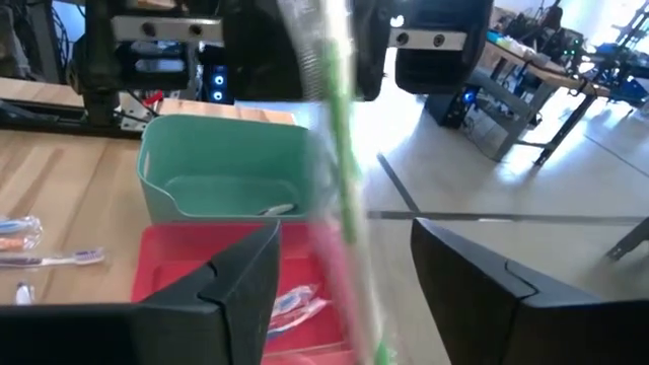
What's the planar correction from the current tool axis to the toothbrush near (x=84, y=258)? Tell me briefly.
You'd move 311 millimetres to the left and 181 millimetres down.
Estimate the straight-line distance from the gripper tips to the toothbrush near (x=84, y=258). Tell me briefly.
I'd put it at 441 millimetres.
